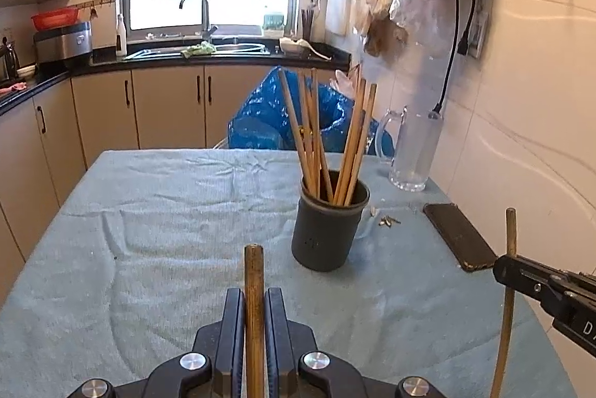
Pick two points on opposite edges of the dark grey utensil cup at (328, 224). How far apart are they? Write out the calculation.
True size ≈ 7.3 cm
Endpoints: (295, 219), (357, 229)
Apparent size = √((357 - 295)² + (229 - 219)²) = 63 px
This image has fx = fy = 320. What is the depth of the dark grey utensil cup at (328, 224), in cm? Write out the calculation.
Distance from the camera = focal length · true size / apparent size = 320 · 7.3 / 63 = 37.1 cm
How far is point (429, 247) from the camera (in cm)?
43.1
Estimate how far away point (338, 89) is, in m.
1.243
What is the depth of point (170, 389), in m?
0.067
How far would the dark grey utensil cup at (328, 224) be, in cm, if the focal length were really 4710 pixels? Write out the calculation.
Distance from the camera = focal length · true size / apparent size = 4710 · 7.3 / 63 = 545.8 cm
